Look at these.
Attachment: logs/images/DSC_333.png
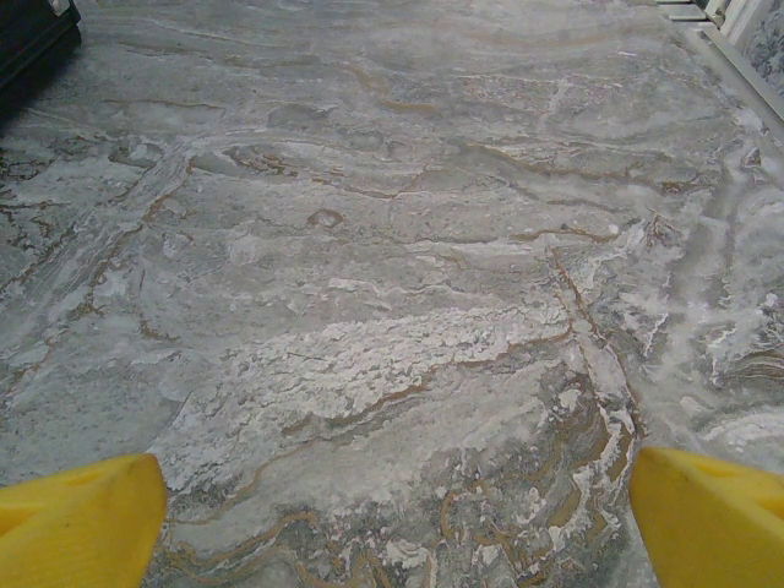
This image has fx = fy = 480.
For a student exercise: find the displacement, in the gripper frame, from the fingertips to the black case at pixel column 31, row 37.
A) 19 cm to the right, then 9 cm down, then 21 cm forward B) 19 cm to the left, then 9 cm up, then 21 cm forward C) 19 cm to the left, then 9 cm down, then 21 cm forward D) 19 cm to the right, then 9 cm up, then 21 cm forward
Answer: B
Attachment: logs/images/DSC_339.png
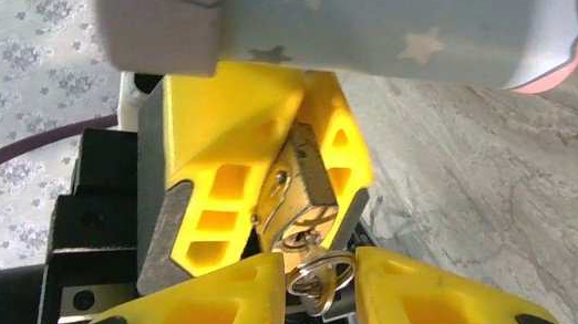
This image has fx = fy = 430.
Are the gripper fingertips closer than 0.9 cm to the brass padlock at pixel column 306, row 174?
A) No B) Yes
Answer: A
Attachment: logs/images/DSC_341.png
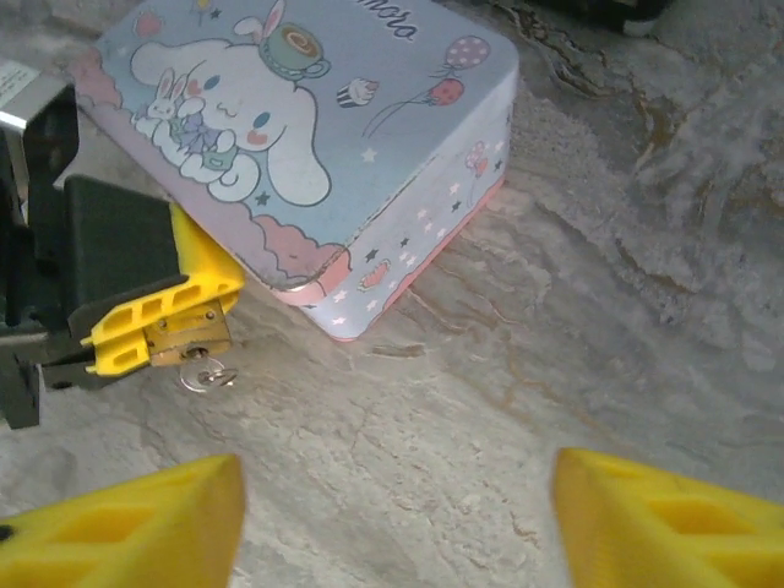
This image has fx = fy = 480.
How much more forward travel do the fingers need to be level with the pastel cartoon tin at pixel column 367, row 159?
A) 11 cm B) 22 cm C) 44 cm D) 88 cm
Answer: A
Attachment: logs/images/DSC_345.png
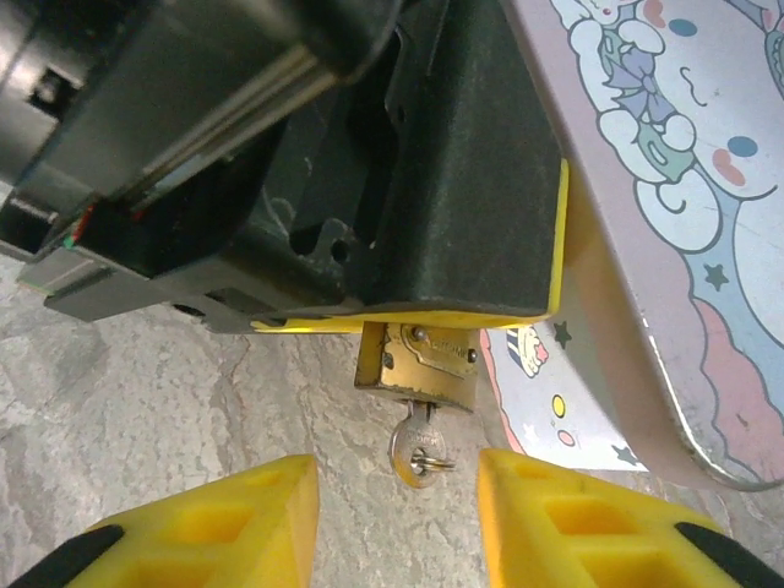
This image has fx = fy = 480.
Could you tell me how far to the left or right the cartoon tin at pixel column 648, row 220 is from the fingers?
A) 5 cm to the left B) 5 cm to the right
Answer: B
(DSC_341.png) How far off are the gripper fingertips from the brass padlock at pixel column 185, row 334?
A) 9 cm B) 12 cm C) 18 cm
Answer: B
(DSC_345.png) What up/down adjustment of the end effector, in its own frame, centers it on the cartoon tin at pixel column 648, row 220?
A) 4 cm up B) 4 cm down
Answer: A
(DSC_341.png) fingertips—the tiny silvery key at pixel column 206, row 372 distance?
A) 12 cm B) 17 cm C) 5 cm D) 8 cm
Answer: B
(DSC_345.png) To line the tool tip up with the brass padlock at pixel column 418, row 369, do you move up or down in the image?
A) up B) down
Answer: A
